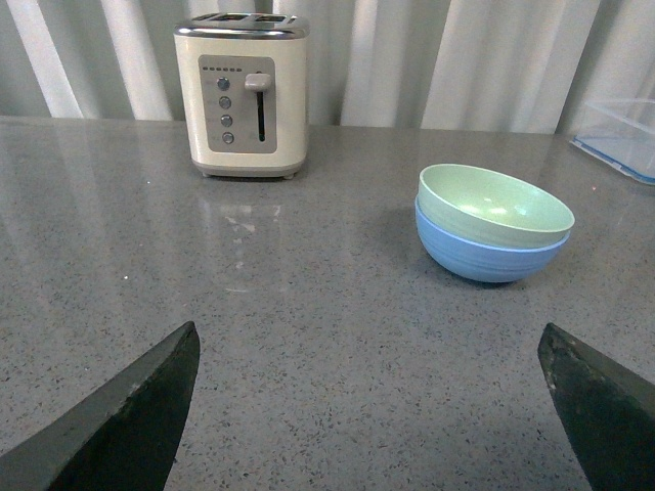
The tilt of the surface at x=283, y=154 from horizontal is 86°.
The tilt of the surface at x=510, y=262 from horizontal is 71°.
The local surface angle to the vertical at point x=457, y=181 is 16°.
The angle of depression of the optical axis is 32°.
